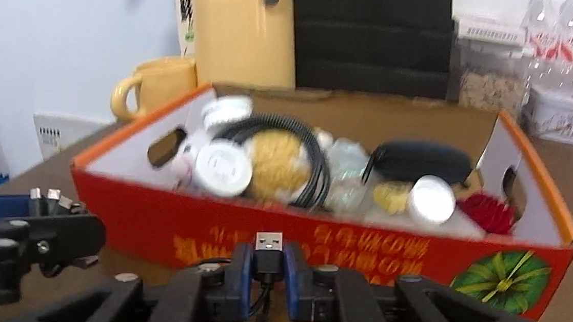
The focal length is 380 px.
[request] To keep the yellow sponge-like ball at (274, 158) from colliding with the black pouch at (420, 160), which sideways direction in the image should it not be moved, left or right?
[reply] right
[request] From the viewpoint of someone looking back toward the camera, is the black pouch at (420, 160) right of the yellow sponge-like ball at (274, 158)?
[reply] no
